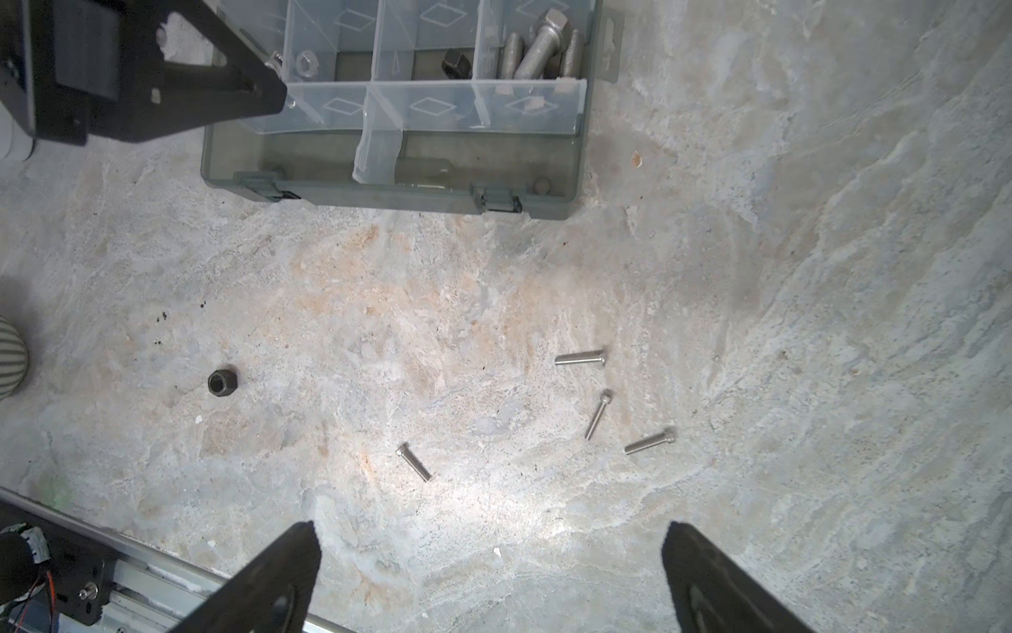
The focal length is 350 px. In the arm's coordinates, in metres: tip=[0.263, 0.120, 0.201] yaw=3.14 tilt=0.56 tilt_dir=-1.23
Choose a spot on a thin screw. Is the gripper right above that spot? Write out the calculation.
Thin screw: at (606, 394)
Spot straight below the gripper: (535, 423)
Offset right in the picture ~ 0.054 m
Offset up in the picture ~ 0.022 m
Picture right, in the arm's axes = (cos(yaw), sin(yaw)) = (cos(3.14), sin(3.14)) = (-1.000, 0.002)
Picture up, in the arm's axes = (-sin(yaw), cos(yaw)) = (-0.002, -1.000)
Move = offset right * picture right + offset up * picture up = 0.054 * (-1.000, 0.002) + 0.022 * (-0.002, -1.000) = (-0.054, -0.022) m
Target = tip + move = (0.263, 0.120) + (-0.054, -0.022) = (0.209, 0.098) m
Length of the move = sqrt((-0.054)**2 + (-0.022)**2) = 0.058 m
Lined up (within 0.02 m)? 0.058 >= 0.02, so no
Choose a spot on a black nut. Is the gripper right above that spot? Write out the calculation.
Black nut: at (223, 381)
Spot straight below the gripper: (535, 423)
Offset right in the picture ~ -0.283 m
Offset up in the picture ~ 0.031 m
Picture right, in the arm's axes = (cos(yaw), sin(yaw)) = (cos(3.14), sin(3.14)) = (-1.000, 0.002)
Picture up, in the arm's axes = (-sin(yaw), cos(yaw)) = (-0.002, -1.000)
Move = offset right * picture right + offset up * picture up = -0.283 * (-1.000, 0.002) + 0.031 * (-0.002, -1.000) = (0.283, -0.032) m
Target = tip + move = (0.263, 0.120) + (0.283, -0.032) = (0.546, 0.088) m
Length of the move = sqrt(0.283**2 + (-0.032)**2) = 0.285 m
Lined up (within 0.02 m)? 0.285 >= 0.02, so no
